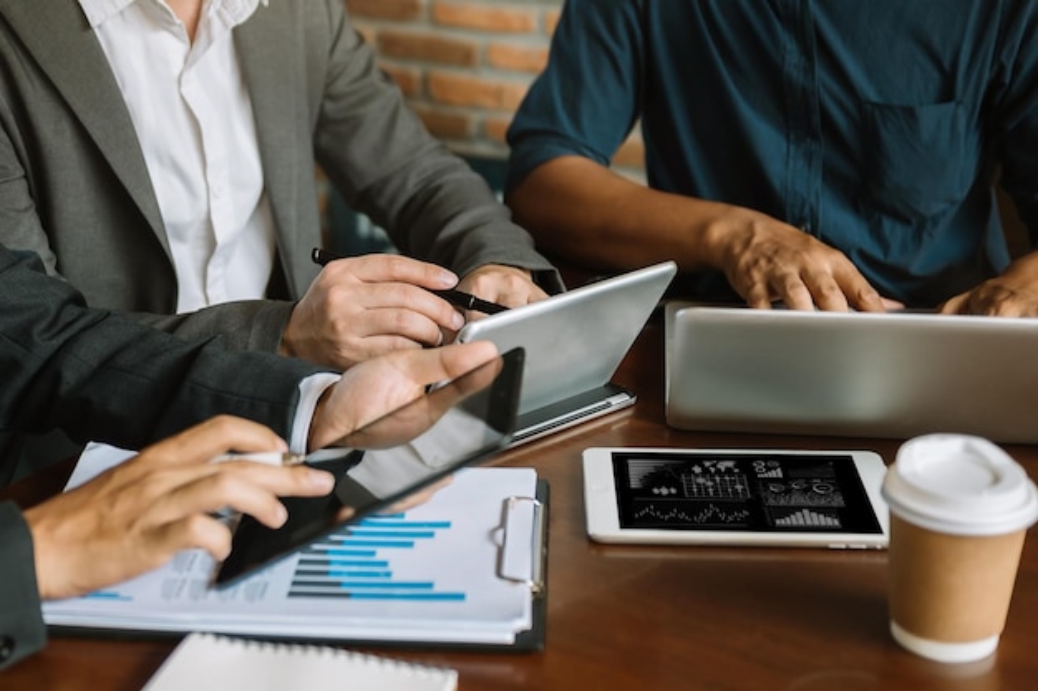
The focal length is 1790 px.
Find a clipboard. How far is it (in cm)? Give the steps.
Location: (347, 617)
Edges: (53, 632), (546, 557)
Size in pixels = √((546 - 53)² + (632 - 557)²) = 499 px
True size ≈ 28.8 cm
Distance from the camera = focal length · true size / size in pixels = 1790 · 28.8 / 499 = 103.3 cm
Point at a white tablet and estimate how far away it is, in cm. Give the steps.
Location: (737, 497)
Edges: (584, 494), (882, 501)
Size in pixels = √((882 - 584)² + (501 - 494)²) = 298 px
True size ≈ 19.3 cm
Distance from the camera = focal length · true size / size in pixels = 1790 · 19.3 / 298 = 115.9 cm
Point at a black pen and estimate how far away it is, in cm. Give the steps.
Location: (441, 294)
Edges: (310, 252), (506, 309)
Size in pixels = √((506 - 310)² + (309 - 252)²) = 204 px
True size ≈ 15.6 cm
Distance from the camera = focal length · true size / size in pixels = 1790 · 15.6 / 204 = 136.9 cm
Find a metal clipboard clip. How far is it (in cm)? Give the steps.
Location: (523, 542)
Edges: (521, 497), (533, 594)
Size in pixels = √((533 - 521)² + (594 - 497)²) = 98 px
True size ≈ 5.9 cm
Distance from the camera = focal length · true size / size in pixels = 1790 · 5.9 / 98 = 107.8 cm
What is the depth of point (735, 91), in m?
1.660
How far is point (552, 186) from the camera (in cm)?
165.8
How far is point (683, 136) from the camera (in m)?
1.708
